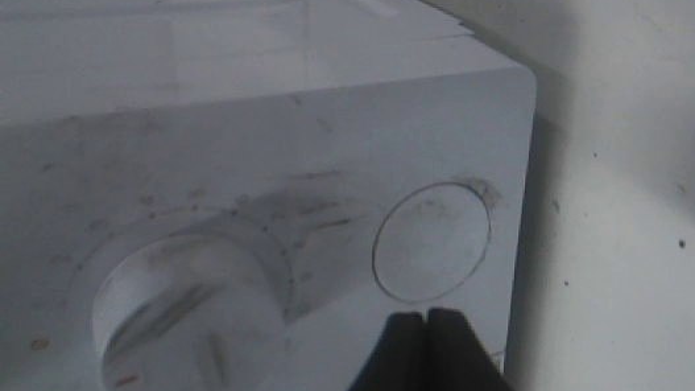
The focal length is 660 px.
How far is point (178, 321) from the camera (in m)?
0.130
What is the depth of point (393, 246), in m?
0.168
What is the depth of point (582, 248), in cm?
19.3
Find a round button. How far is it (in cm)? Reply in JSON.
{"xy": [431, 241], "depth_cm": 17.3}
